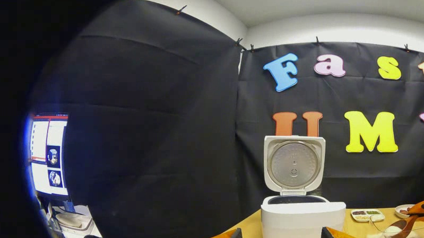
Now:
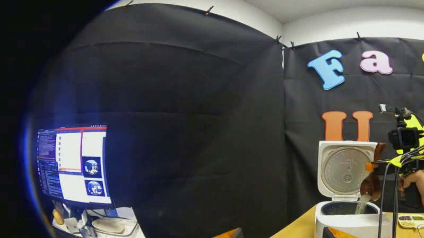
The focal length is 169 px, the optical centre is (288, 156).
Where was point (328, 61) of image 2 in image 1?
[283, 64]
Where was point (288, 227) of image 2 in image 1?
[239, 224]
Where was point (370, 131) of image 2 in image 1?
[319, 131]
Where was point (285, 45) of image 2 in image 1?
[244, 47]
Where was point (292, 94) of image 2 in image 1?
[245, 95]
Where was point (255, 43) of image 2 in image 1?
[217, 44]
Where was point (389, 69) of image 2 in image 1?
[342, 72]
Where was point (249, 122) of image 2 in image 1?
[201, 121]
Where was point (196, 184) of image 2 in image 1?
[148, 183]
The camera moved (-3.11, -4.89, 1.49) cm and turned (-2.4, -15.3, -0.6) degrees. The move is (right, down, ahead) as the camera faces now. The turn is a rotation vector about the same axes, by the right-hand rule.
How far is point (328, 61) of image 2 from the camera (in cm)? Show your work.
Match in image 1: (283, 64)
Lens distortion: too large to triangulate
Estimated depth: about 104.0 cm
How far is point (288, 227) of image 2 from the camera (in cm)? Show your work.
Match in image 1: (239, 224)
Lens distortion: too large to triangulate
Estimated depth: about 68.0 cm
